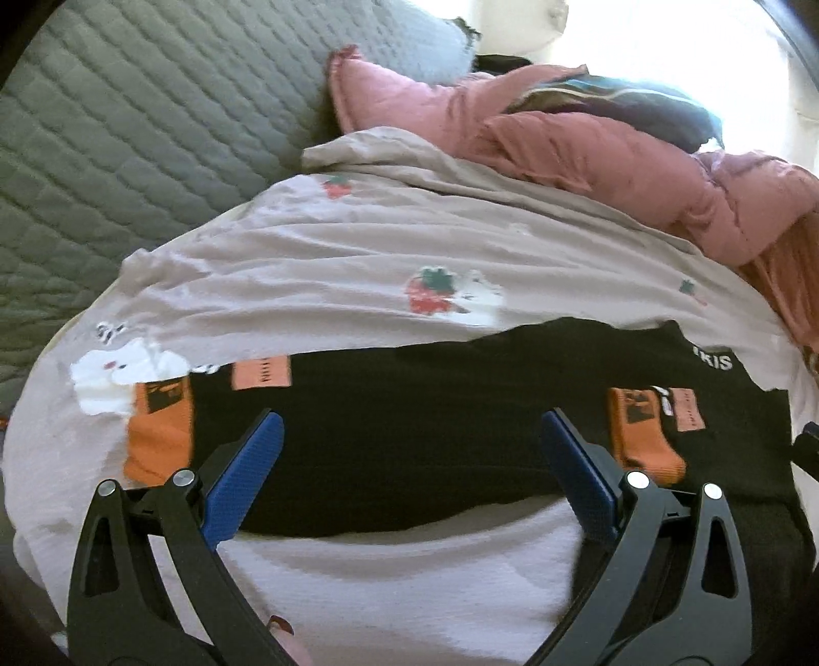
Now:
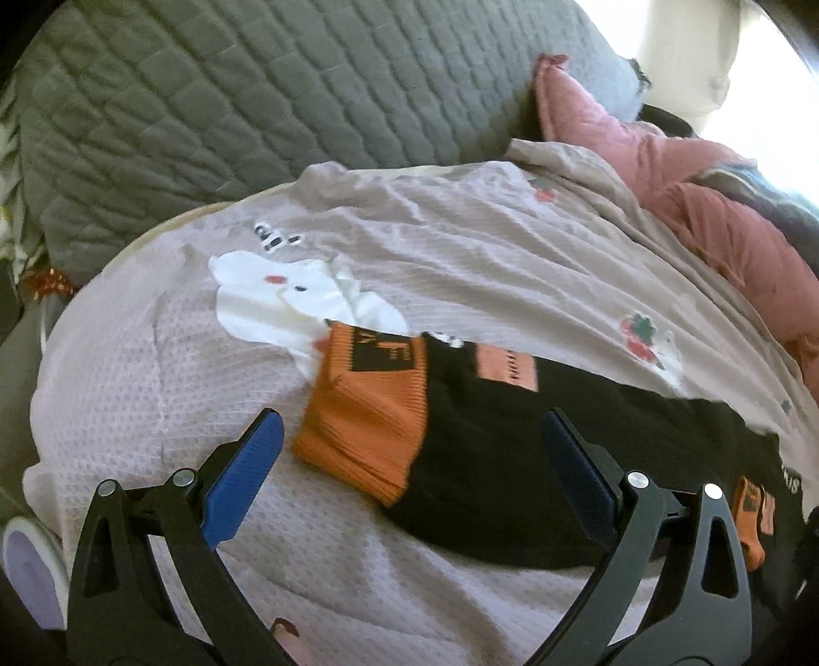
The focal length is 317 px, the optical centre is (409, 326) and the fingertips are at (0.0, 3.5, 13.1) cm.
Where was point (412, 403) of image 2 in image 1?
[183, 424]
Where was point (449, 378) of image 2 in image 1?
[207, 398]
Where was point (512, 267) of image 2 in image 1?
[278, 281]
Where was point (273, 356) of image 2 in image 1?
[110, 419]
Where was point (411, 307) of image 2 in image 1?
[194, 350]
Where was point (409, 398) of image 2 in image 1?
[181, 421]
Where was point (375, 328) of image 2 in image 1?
[166, 377]
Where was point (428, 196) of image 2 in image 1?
[209, 248]
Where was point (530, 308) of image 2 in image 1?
[291, 312]
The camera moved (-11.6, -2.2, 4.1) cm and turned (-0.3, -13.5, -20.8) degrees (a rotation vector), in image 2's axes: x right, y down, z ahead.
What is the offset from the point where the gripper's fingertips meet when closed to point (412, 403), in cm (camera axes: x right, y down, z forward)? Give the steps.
In image 1: (183, 424)
Lens distortion: too large to triangulate
Depth ≈ 14.2 cm
Right of the camera = (x - centre x) × depth / focal length = (412 - 409) × 14.2 / 317 = 0.1 cm
Down from the camera = (y - centre y) × depth / focal length = (403 - 326) × 14.2 / 317 = 3.4 cm
Offset = (right, down, depth) - fingertips = (0.1, 3.4, 14.2) - (0.0, 3.5, 13.1) = (0.1, -0.1, 1.1) cm
Between the fingers? maybe
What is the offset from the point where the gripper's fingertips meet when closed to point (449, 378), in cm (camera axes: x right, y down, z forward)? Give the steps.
In image 1: (207, 398)
Lens distortion: too large to triangulate
Depth ≈ 15.8 cm
Right of the camera = (x - centre x) × depth / focal length = (449 - 409) × 15.8 / 317 = 2.0 cm
Down from the camera = (y - centre y) × depth / focal length = (378 - 326) × 15.8 / 317 = 2.6 cm
Offset = (right, down, depth) - fingertips = (2.0, 2.6, 15.8) - (0.0, 3.5, 13.1) = (2.0, -0.9, 2.7) cm
Between the fingers? no
